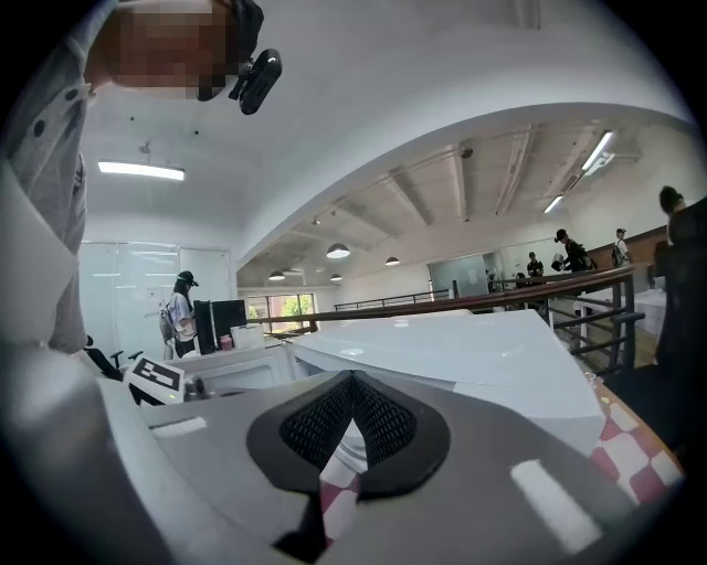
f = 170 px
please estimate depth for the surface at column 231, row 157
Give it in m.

2.031 m

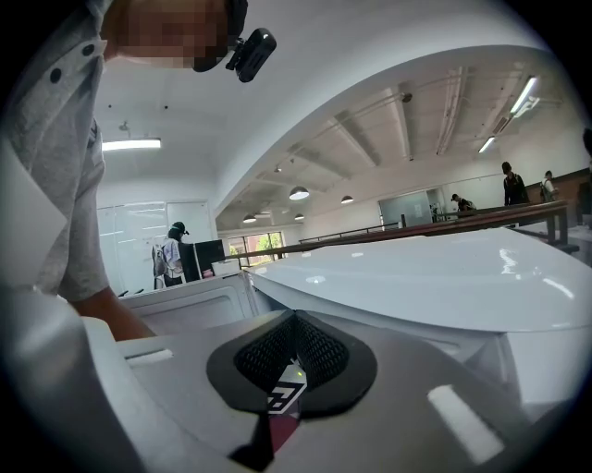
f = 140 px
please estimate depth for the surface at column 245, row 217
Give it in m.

5.544 m

